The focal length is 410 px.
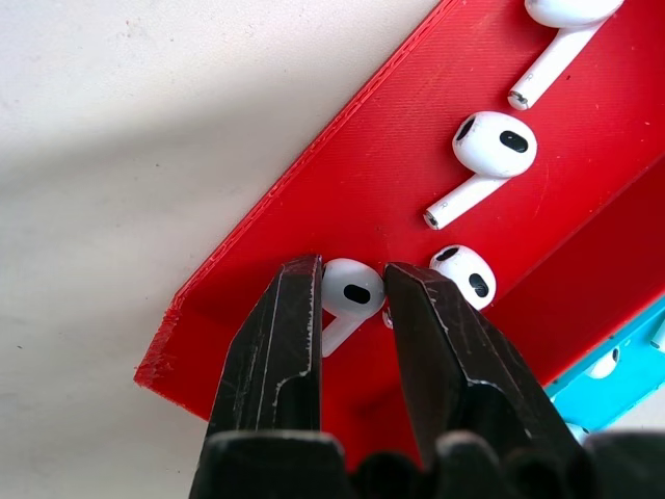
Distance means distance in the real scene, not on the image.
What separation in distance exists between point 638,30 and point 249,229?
0.102m

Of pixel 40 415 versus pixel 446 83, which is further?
pixel 40 415

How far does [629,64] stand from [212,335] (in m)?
0.121

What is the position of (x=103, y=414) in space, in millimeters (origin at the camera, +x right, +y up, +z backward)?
(-65, -49, -120)

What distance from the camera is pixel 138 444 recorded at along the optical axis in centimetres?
12.3

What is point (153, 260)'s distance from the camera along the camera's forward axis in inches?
4.10

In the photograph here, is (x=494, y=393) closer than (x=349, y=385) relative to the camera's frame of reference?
Yes

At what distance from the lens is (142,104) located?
9.1 cm

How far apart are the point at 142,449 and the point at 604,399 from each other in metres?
0.153

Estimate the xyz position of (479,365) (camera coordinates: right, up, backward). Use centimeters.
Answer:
(2.4, -1.8, -6.3)

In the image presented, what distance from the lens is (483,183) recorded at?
98 millimetres

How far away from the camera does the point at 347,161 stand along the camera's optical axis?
9.8cm

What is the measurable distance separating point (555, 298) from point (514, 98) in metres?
0.052

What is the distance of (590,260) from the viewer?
0.105 meters

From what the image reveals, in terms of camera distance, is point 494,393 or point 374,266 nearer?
point 494,393

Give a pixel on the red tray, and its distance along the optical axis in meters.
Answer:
(312, 197), 0.101 meters

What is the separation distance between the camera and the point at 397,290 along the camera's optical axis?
0.308 ft

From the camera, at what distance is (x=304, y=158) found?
97 millimetres
